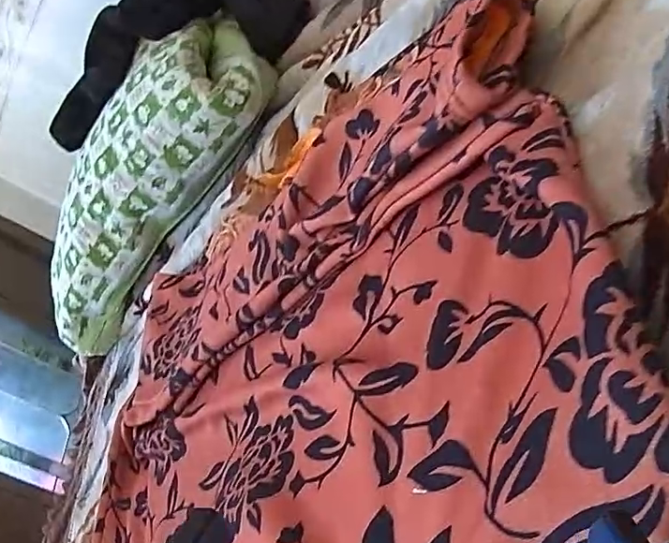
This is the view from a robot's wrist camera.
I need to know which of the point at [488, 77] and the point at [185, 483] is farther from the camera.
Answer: the point at [185, 483]
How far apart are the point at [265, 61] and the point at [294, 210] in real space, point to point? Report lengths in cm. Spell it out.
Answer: thirty-nine centimetres
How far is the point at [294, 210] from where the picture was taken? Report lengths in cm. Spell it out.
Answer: forty centimetres
